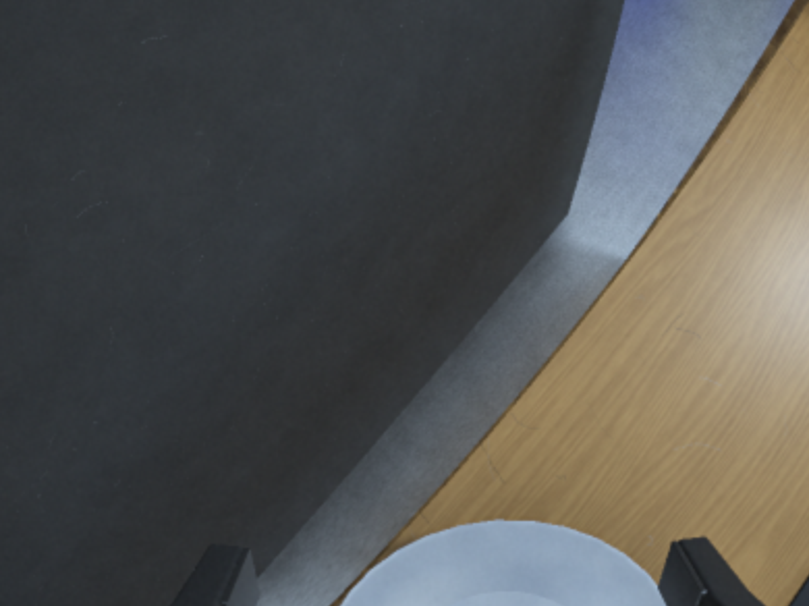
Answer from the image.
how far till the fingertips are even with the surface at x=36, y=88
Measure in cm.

roughly 6 centimetres

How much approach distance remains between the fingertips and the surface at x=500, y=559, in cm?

roughly 11 centimetres

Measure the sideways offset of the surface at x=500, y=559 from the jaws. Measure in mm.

right by 29 millimetres

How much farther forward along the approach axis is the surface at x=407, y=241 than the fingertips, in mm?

roughly 434 millimetres

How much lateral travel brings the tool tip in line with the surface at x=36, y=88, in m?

left by 0.14 metres

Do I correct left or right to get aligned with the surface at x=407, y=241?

left

